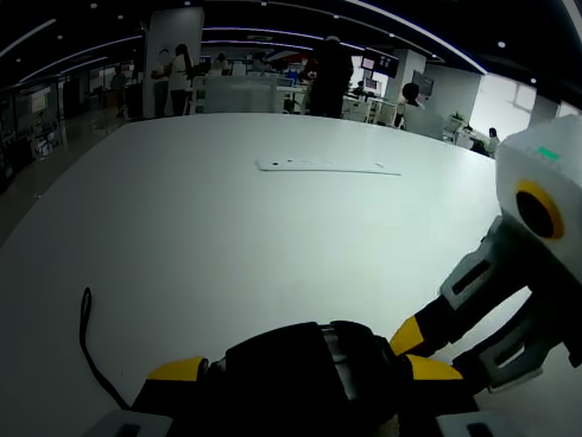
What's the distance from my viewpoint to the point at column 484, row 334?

16.5cm.

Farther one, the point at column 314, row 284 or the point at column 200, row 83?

The point at column 200, row 83.

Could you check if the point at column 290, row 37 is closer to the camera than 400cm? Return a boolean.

False

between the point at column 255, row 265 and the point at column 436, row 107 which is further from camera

The point at column 436, row 107.

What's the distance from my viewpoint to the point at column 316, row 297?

19.7cm.

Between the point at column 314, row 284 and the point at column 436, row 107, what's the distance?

738.0cm.

